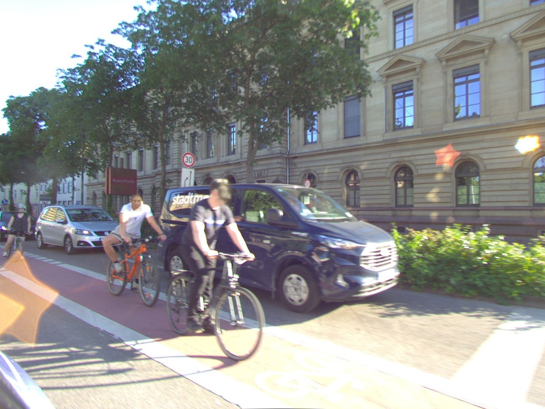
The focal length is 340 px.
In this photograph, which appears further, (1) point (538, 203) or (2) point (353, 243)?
(1) point (538, 203)

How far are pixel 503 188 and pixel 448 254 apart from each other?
1267 cm

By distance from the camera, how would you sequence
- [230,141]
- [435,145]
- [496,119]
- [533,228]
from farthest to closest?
[230,141] → [435,145] → [496,119] → [533,228]

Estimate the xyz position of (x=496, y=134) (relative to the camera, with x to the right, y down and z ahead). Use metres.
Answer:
(11.28, -3.42, 16.69)

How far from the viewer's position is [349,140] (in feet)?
73.4

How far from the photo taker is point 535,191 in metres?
16.1

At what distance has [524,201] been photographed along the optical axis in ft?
52.0

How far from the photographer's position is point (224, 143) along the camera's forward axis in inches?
1201

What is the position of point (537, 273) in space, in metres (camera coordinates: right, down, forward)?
(4.22, 1.07, 5.26)

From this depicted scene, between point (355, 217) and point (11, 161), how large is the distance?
2883 cm

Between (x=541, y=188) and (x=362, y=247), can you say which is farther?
(x=541, y=188)

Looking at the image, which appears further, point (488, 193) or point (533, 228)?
point (488, 193)

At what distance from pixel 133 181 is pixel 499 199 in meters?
18.4

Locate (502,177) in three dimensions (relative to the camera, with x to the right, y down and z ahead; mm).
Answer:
(11447, -1327, 16450)

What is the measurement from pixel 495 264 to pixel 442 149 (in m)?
14.2

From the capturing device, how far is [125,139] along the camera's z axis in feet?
72.9

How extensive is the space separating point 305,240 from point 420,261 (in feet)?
9.93

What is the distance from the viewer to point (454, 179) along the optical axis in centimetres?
1830

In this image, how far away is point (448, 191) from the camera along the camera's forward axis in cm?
1812

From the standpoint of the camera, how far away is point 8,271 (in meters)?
8.99

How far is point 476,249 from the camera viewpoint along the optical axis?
5.91 metres

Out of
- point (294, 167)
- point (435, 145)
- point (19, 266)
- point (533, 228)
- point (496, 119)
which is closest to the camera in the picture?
point (19, 266)

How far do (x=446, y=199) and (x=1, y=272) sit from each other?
744 inches
